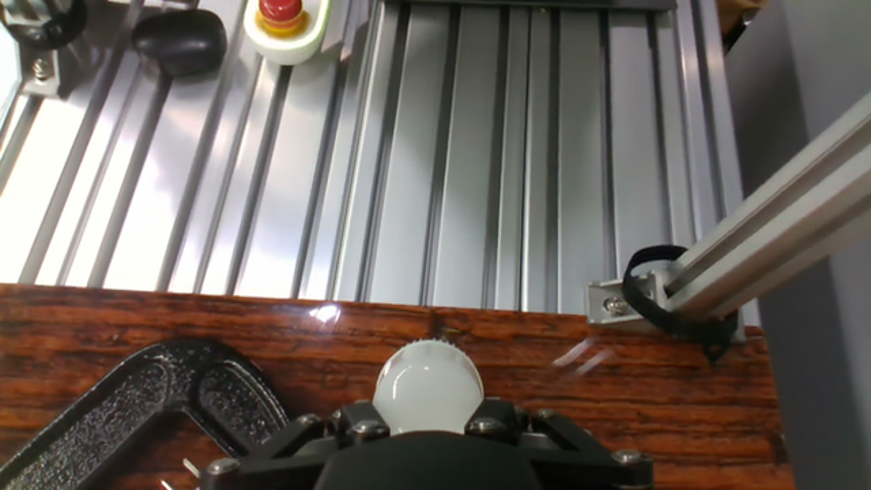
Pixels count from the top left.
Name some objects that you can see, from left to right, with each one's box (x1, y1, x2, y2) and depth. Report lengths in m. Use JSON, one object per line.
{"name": "black metal bracket", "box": [0, 339, 290, 490], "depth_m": 0.336}
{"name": "black strap", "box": [622, 245, 738, 365], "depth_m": 0.360}

